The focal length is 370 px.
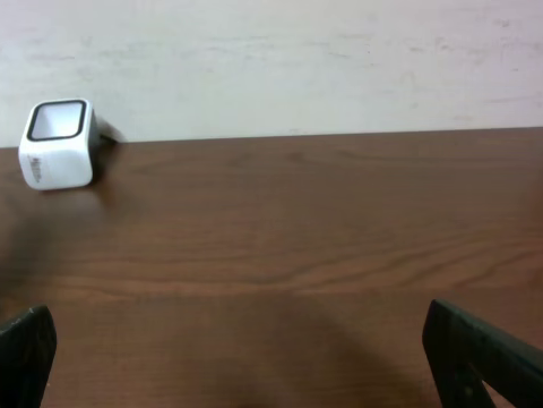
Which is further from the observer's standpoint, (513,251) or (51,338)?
(513,251)

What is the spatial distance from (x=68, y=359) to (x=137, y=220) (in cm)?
18.0

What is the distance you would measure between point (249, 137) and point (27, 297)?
0.407 metres

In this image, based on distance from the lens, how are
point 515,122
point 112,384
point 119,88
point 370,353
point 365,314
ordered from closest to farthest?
point 112,384 < point 370,353 < point 365,314 < point 119,88 < point 515,122

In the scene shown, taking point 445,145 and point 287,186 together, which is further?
point 445,145

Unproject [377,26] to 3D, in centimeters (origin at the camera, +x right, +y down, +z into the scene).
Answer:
(15.2, -25.7, 54.7)

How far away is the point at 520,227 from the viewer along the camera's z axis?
1.364ft

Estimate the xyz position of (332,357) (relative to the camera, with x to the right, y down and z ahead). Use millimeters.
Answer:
(43, 111, 272)

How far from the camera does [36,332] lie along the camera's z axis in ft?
0.266

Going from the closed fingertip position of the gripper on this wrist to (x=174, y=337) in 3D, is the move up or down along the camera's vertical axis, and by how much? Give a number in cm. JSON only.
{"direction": "down", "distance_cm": 7.0}

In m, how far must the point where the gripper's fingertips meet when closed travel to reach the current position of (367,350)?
0.214

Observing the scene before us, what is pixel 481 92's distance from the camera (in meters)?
0.618

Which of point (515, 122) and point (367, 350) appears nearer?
point (367, 350)

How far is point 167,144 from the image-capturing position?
587 millimetres

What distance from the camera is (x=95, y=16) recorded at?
0.495 metres

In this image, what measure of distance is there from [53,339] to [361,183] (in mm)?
439

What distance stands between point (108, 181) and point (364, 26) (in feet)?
1.407

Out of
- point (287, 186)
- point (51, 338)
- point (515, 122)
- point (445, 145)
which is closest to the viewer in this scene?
point (51, 338)

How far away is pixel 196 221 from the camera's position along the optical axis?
0.411 metres

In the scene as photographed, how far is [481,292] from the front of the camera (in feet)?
1.090

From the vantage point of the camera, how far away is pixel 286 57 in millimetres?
555

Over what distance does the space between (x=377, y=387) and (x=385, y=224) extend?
0.637 ft

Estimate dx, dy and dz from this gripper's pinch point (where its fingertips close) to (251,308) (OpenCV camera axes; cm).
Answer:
(-0.7, 5.3, 21.4)

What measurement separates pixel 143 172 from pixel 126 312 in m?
0.256

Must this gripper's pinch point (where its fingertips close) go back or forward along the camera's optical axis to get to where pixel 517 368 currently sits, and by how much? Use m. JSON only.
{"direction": "back", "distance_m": 0.024}

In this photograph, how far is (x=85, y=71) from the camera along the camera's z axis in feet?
1.746

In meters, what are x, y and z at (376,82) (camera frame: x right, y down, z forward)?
(0.162, -0.190, 0.590)
